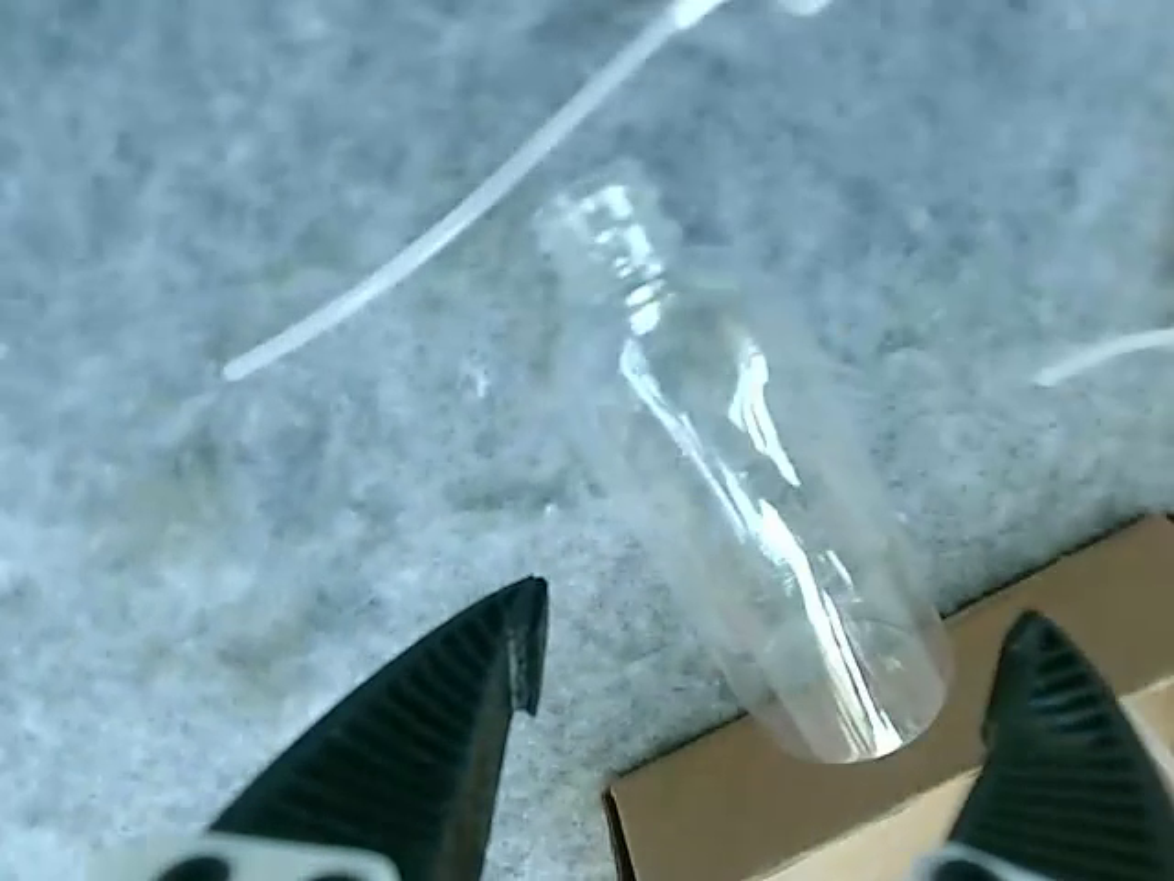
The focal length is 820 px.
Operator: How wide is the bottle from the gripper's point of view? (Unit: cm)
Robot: 4.8 centimetres
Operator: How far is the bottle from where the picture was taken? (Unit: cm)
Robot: 16.2 centimetres
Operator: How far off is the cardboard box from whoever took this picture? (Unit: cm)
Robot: 17.6 centimetres
